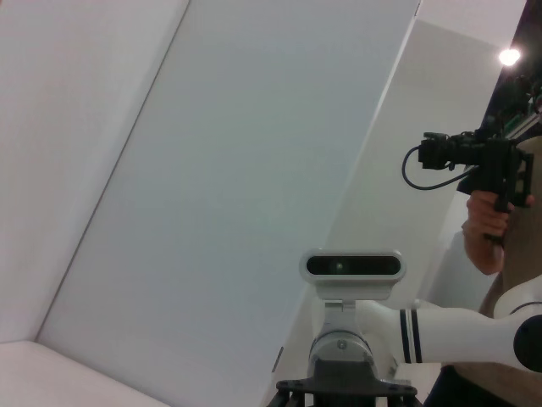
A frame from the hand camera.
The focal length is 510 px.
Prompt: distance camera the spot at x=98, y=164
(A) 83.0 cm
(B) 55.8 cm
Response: (A)

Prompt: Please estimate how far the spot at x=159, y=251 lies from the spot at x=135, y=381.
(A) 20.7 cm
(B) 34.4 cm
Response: (A)

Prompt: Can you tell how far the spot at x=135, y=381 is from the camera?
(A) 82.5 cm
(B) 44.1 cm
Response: (A)

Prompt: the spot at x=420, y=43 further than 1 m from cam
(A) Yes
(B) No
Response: (A)

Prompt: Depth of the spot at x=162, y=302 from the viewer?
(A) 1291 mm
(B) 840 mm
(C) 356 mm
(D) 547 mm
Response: (B)

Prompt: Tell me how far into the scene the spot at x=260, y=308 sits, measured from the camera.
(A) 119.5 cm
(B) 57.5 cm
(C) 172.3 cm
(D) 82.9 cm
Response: (D)

